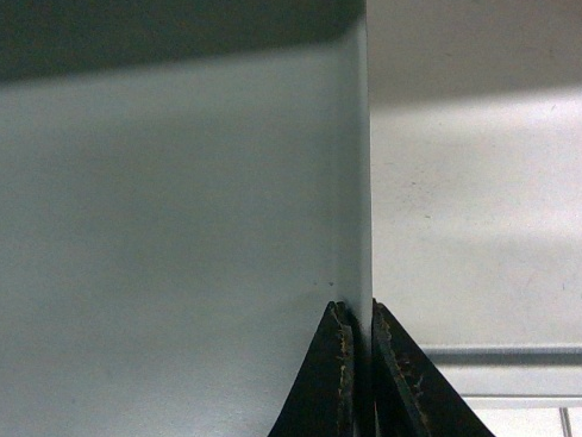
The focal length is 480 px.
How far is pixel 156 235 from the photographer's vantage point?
121mm

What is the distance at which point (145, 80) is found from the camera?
138 mm

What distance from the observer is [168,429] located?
10.6cm

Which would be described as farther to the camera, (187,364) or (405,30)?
(405,30)

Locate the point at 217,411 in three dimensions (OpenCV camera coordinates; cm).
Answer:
(-1.6, 4.2, 10.5)

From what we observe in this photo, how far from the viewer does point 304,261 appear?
11.0 cm

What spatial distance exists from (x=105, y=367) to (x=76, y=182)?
5.1 cm

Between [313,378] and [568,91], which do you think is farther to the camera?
[568,91]

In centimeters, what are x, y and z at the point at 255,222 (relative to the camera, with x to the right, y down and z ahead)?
(-0.9, 0.1, 11.6)

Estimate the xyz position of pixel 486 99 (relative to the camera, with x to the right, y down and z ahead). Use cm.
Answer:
(10.7, -6.5, 25.6)

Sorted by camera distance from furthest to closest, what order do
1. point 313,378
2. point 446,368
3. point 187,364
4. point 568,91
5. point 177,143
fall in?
point 568,91, point 446,368, point 177,143, point 187,364, point 313,378

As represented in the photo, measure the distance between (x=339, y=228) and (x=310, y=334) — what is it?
0.02m

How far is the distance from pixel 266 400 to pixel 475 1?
281 mm

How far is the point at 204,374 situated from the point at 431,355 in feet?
0.44

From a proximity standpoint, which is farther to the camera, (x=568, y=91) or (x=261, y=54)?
(x=568, y=91)

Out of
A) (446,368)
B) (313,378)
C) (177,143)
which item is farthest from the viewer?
(446,368)

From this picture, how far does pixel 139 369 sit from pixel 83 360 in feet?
0.05

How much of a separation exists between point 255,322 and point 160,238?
33 mm

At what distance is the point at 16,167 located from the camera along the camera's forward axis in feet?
0.44

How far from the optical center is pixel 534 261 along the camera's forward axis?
21.4 cm

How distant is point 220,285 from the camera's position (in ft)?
0.37

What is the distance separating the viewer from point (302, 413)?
0.07m

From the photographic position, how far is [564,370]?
0.644ft
